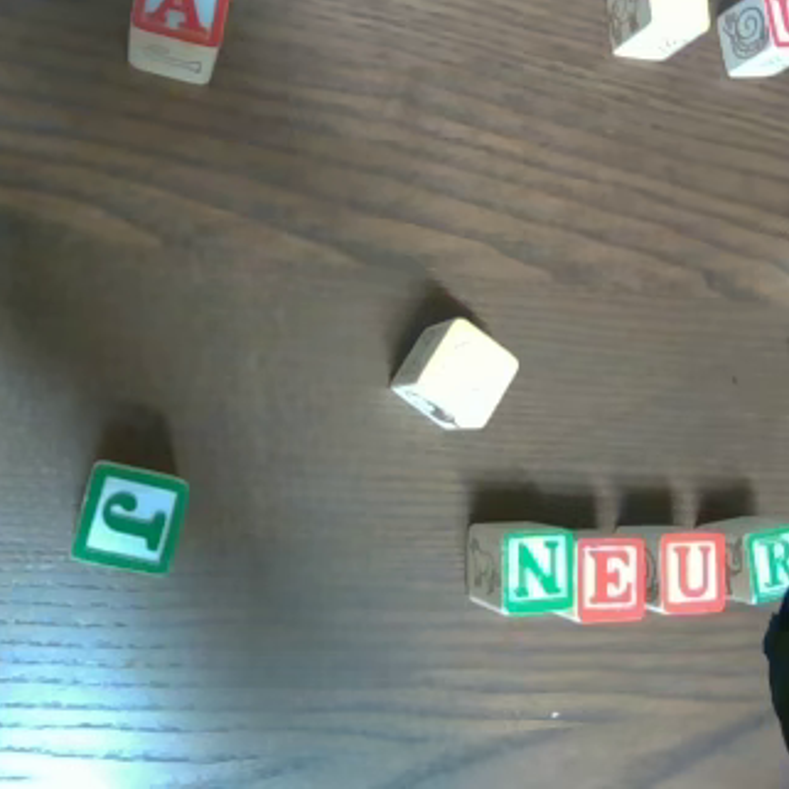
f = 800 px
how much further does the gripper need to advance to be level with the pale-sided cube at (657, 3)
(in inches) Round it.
Roughly 12 in ahead of the tips.

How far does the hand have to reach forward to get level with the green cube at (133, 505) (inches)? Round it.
Around 5 in to go.

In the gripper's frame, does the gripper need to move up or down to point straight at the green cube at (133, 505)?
Go down.

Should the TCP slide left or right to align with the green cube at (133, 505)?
My answer: left.

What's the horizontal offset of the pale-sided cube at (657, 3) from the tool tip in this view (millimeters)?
Roughly 120 mm to the right.

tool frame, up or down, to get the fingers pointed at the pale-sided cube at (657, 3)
Shift up.

